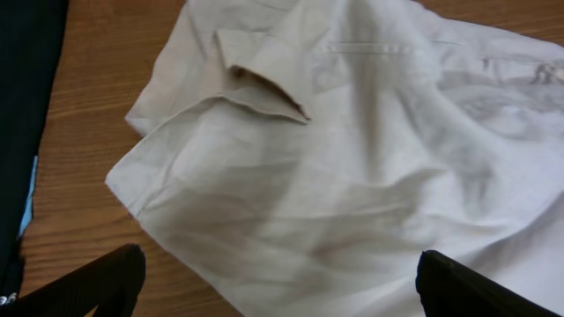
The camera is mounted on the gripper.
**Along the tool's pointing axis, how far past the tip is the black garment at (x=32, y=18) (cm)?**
Around 21.3 cm to go.

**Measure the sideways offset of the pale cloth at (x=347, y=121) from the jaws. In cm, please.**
About 5.7 cm to the right.

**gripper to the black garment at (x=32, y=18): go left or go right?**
Left for the black garment at (x=32, y=18).

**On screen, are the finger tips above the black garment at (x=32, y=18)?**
No.

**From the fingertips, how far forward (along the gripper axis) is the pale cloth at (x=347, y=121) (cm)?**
Estimated 17.0 cm.

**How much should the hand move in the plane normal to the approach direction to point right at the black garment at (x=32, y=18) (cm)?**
It's 22.5 cm to the left and 7.4 cm up.

